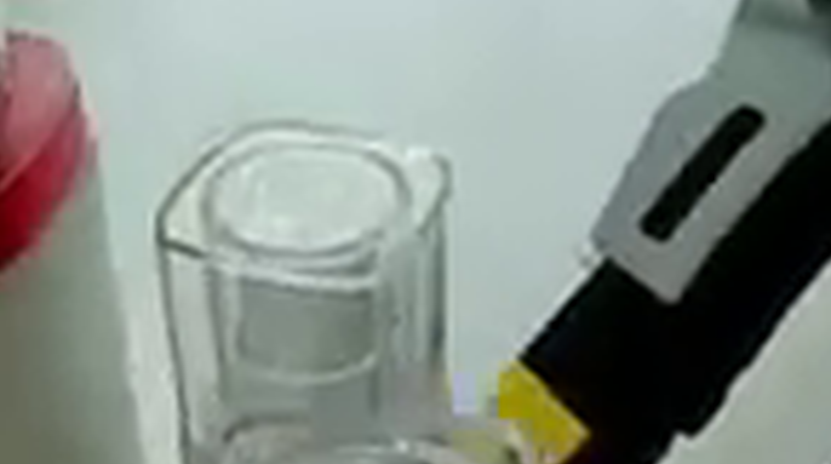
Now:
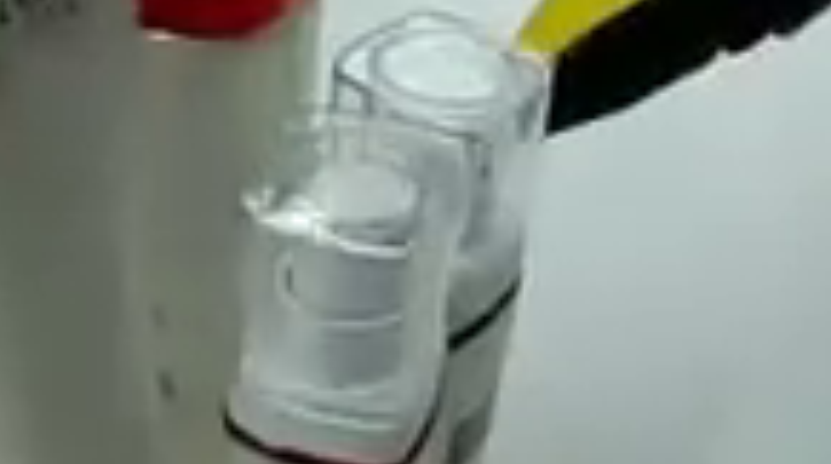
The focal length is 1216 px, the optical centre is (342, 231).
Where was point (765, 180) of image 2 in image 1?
hidden
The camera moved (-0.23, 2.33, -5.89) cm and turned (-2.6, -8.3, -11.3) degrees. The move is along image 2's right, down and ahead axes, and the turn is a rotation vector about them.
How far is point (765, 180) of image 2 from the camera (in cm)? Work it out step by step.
Same point in image 1: hidden, so can't triangulate
Estimated depth ≈ 38.6 cm
